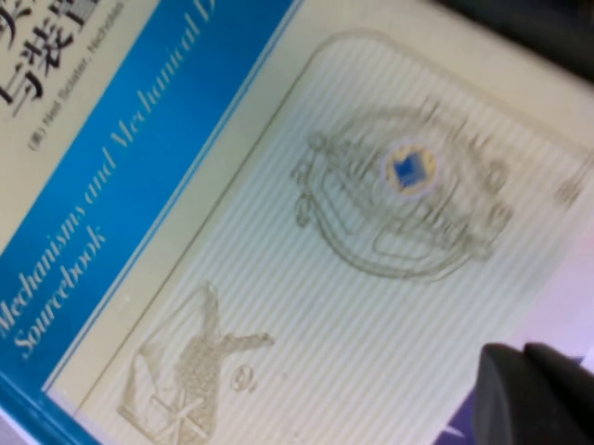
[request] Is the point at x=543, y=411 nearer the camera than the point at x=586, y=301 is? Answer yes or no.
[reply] Yes.
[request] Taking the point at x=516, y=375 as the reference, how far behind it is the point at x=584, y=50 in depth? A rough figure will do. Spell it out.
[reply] Fifty-nine millimetres.
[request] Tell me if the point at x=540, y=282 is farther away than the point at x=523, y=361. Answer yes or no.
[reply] Yes.
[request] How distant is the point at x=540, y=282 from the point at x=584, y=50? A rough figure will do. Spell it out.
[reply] Sixty-six millimetres.
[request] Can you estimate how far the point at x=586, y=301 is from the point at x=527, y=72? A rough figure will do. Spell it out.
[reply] Seventy millimetres.
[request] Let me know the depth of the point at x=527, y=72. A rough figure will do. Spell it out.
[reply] One hundred seventy-one millimetres.
